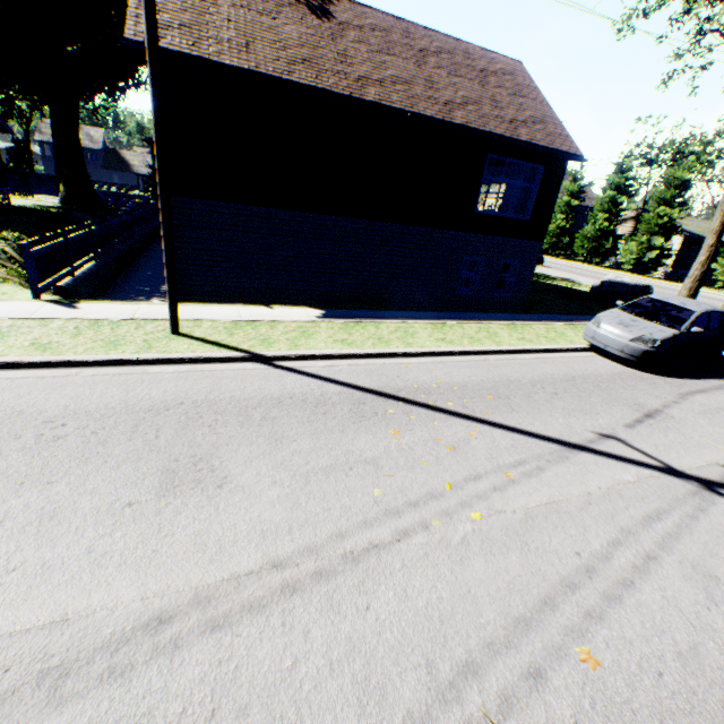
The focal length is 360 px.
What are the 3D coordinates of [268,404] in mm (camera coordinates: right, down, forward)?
(-1422, 646, 5516)

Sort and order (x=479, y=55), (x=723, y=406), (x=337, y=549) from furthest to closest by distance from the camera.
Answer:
(x=479, y=55)
(x=723, y=406)
(x=337, y=549)

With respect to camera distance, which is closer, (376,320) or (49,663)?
(49,663)

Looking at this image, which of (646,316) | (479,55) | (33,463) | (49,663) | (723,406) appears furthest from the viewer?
(479,55)

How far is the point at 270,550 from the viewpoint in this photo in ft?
10.6

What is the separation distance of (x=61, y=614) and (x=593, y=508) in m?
5.15

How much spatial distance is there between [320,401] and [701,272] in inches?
851

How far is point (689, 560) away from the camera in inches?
147

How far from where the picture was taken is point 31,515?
10.7 feet

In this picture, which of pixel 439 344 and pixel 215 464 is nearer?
pixel 215 464

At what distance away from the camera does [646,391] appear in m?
7.96

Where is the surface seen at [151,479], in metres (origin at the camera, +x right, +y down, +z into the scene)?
(-2.24, 1.24, 3.84)

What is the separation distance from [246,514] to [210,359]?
147 inches

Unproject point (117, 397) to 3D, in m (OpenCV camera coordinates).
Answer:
(-3.50, 0.51, 5.17)

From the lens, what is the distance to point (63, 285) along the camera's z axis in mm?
9562

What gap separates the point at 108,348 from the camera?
20.7 ft

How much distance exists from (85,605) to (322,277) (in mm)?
11824

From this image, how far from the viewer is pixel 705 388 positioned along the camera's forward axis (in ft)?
28.3

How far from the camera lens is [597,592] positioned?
326cm

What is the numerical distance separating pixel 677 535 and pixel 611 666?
214 centimetres

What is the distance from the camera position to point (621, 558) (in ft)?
12.0

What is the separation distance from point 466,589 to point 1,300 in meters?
10.4

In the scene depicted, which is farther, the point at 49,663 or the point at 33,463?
the point at 33,463
